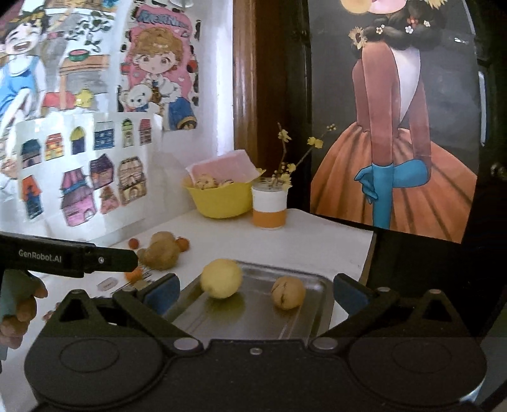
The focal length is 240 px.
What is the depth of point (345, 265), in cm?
39.7
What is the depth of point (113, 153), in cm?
41.9
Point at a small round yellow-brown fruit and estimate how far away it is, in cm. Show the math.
Location: (222, 275)
Edge pixels: (200, 278), (242, 278)
Apparent size = 242 - 200 = 42 px
Real size ≈ 5.8 cm
Distance from the camera = focal length * real size / apparent size = 240 * 5.8 / 42 = 33.1 cm
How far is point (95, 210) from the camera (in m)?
0.405
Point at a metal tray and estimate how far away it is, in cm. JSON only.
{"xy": [249, 315], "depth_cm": 29.0}
